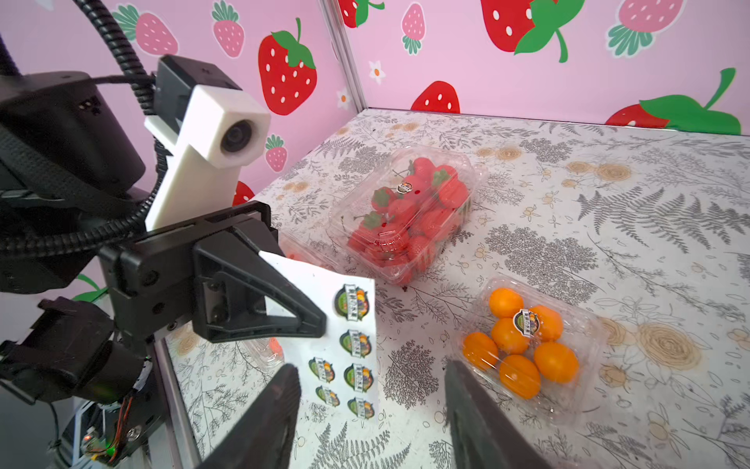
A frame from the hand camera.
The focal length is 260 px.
Operator: Looking from the camera, where would a wedge on the strawberry punnet at (409, 227) stop it from drifting sideways into the orange punnet at (577, 325), left or right?
Robot: right
Operator: To put the orange punnet at (577, 325) on the opposite side of the strawberry punnet at (409, 227) in the camera's view, should it be moved right or left?
Robot: left
